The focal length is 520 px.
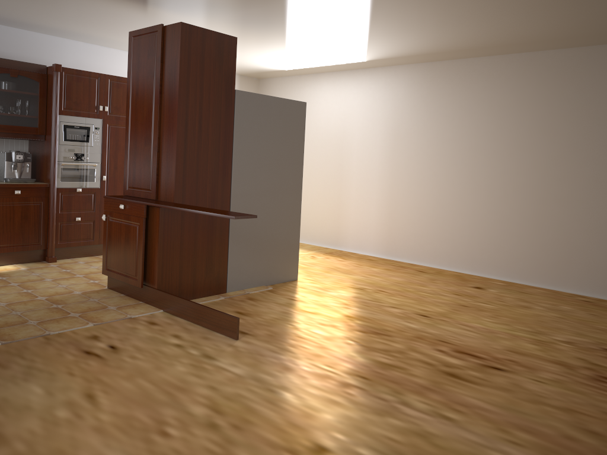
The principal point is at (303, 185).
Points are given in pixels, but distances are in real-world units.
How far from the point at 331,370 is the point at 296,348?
39cm

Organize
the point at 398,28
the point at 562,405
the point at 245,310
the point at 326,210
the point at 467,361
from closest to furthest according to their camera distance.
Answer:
the point at 562,405 < the point at 467,361 < the point at 245,310 < the point at 398,28 < the point at 326,210

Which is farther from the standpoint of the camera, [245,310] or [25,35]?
[25,35]

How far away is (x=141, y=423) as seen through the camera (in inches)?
89.7

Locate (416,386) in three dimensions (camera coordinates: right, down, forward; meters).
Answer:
(0.60, 1.08, 2.80)

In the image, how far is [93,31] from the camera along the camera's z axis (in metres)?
5.56

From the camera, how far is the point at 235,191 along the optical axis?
4.53m

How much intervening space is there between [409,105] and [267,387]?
4.55 metres

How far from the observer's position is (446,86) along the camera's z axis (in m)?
6.16

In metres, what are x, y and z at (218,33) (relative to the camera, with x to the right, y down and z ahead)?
(-0.69, -1.24, 4.28)

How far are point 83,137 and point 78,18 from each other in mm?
1271

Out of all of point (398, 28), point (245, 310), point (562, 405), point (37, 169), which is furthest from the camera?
point (37, 169)

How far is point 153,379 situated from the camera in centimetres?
273

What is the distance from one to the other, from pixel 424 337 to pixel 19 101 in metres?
4.46

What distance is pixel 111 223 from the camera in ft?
14.2

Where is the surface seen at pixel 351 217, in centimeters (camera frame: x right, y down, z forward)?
(65, 43, 709)

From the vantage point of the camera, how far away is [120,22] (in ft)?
16.8

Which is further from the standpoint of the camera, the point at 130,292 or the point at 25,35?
the point at 25,35

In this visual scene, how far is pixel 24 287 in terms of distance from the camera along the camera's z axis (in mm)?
4395

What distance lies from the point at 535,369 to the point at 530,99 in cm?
329

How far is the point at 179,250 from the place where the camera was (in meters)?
4.13

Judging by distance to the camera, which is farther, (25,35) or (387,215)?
(387,215)

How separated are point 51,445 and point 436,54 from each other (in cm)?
520
